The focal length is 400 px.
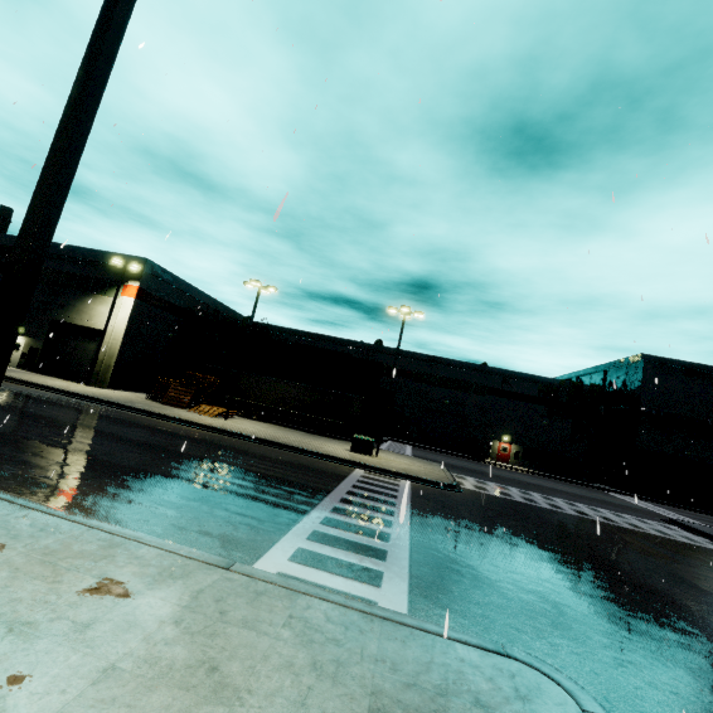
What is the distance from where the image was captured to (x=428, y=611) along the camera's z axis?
287 inches

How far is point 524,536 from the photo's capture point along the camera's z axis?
14684mm

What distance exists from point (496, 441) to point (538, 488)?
647 inches

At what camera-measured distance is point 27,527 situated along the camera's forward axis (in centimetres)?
646

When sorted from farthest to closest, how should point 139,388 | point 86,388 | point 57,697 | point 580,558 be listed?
point 139,388
point 86,388
point 580,558
point 57,697

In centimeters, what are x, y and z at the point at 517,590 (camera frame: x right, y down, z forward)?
(359, 521, 928)

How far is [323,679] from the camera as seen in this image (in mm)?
4557

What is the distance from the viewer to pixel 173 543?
700cm

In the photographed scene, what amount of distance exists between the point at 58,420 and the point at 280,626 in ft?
52.9

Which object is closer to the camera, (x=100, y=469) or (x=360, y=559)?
(x=360, y=559)

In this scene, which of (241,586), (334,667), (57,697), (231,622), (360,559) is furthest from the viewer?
(360,559)

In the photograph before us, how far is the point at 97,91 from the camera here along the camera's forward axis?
3.82 metres

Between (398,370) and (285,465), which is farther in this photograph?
(398,370)

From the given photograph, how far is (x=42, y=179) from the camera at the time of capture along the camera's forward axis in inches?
143

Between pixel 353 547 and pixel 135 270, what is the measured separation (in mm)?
31336

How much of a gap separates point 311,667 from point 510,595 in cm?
588

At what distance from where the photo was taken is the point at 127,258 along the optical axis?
32743 mm

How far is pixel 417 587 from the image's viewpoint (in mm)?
8201

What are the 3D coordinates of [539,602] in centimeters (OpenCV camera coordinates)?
(390, 523, 884)

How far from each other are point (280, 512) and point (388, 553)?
315cm

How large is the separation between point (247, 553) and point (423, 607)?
343 centimetres

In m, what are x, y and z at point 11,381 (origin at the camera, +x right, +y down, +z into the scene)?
(-21.69, 1.50, 25.29)

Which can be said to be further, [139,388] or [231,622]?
[139,388]
